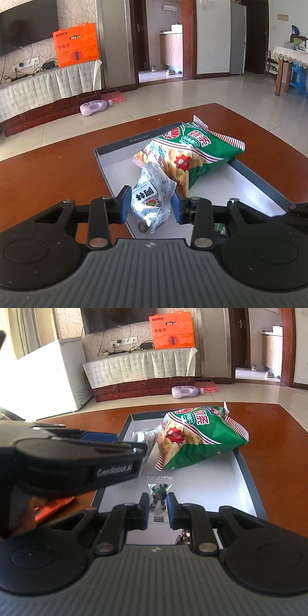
(1) Let me know the depth of the shallow box at (258, 187). (Unit: m) Just the number.
Solution: 0.20
(2) Depth to the spot at pixel (294, 75), please. (Unit: m) Just the number.
Solution: 2.20
(3) closer to camera: the spot at pixel (129, 50) or the spot at pixel (90, 52)?
Solution: spot at pixel (90, 52)
(4) Give me the direct distance from the spot at pixel (129, 50) to the shallow box at (258, 187). (Unit: m) Just the number.
Solution: 2.11
(5) I'd like the distance from the camera to the spot at pixel (131, 78). (Unit: m) Just the number.
Solution: 2.05
(6) In this picture, how far from the camera is the spot at pixel (200, 13)? (Unit: m) Just the number.
Solution: 1.85
(7) Give me the depth of the spot at pixel (200, 19). (Unit: m) Just the number.
Solution: 1.91
(8) What depth does the camera see the spot at pixel (151, 77) at? (Unit: m) Just the number.
Solution: 2.64
